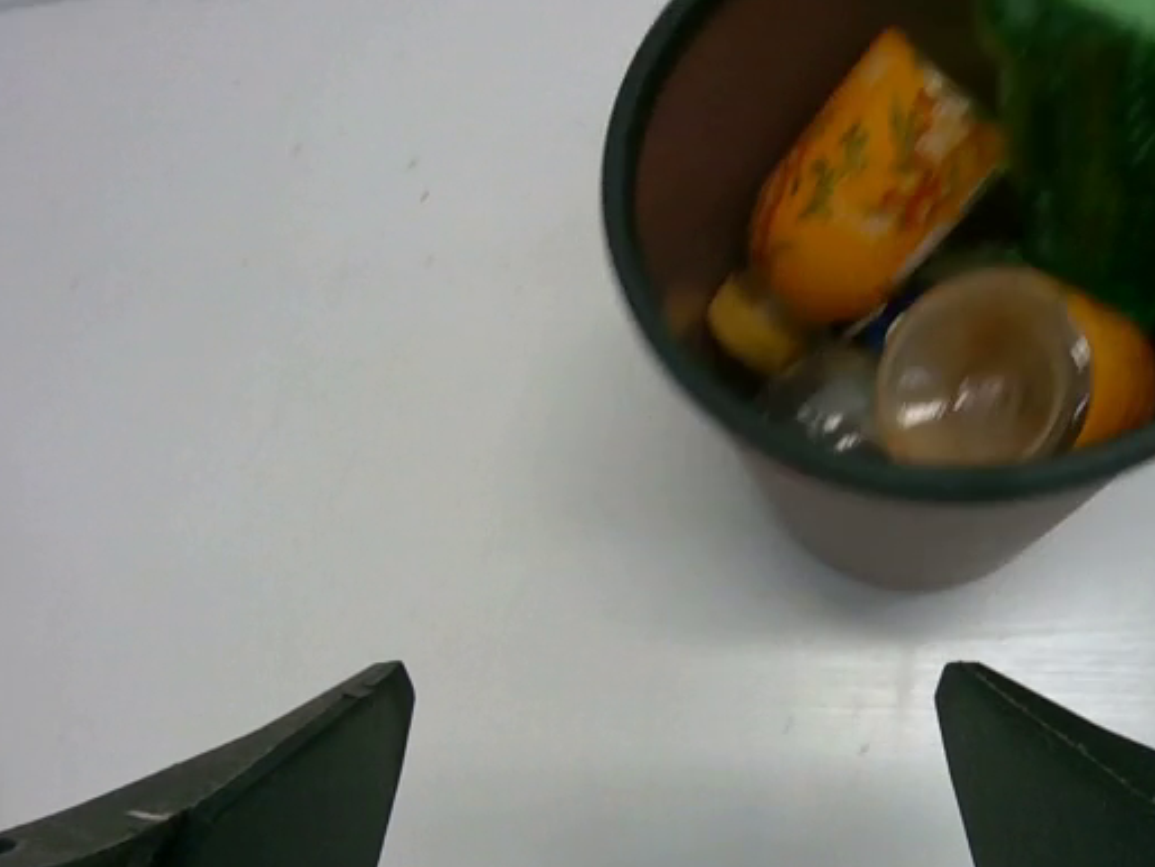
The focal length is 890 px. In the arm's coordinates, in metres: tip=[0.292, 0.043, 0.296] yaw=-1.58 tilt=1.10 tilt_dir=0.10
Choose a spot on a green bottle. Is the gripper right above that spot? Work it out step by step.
Green bottle: at (1108, 77)
Going straight down, the gripper lands at: (809, 738)
Error right in the picture ~ 0.115 m
Error up in the picture ~ 0.191 m
Picture right, in the arm's axes = (cos(yaw), sin(yaw)) = (cos(-1.58), sin(-1.58)) = (-0.009, -1.000)
Picture up, in the arm's axes = (-sin(yaw), cos(yaw)) = (1.000, -0.009)
Move = error right * picture right + error up * picture up = 0.115 * (-0.009, -1.000) + 0.191 * (1.000, -0.009) = (0.190, -0.117) m
New position = tip + move = (0.292, 0.043) + (0.190, -0.117) = (0.482, -0.074) m
Length of the move = sqrt(0.190**2 + (-0.117)**2) = 0.223 m
Lined up (within 0.02 m)? 0.223 >= 0.02, so no
